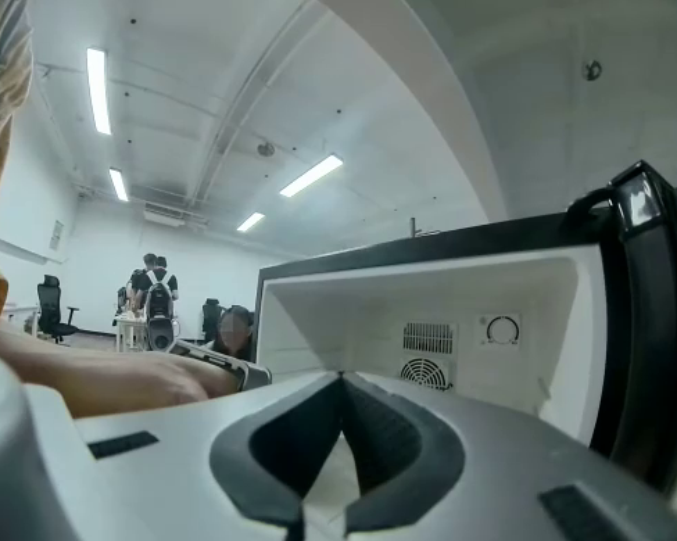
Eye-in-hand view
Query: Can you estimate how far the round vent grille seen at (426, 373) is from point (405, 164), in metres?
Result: 3.58 m
